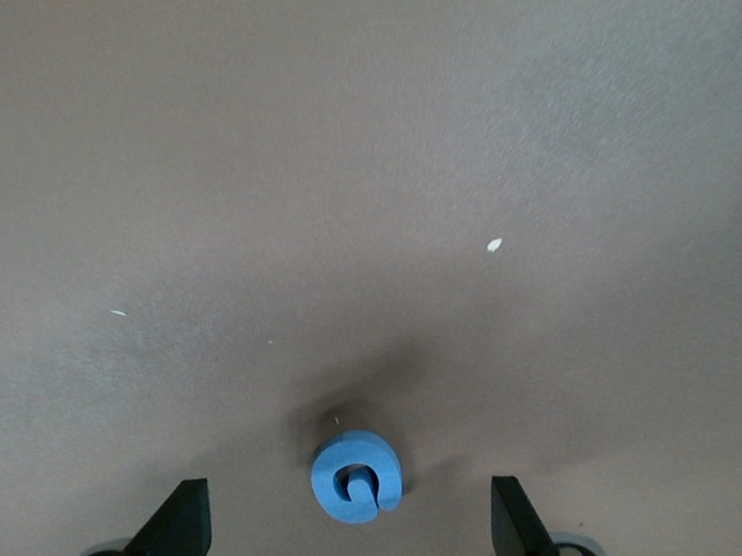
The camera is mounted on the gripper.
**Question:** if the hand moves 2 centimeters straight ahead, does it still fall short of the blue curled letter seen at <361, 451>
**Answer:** No

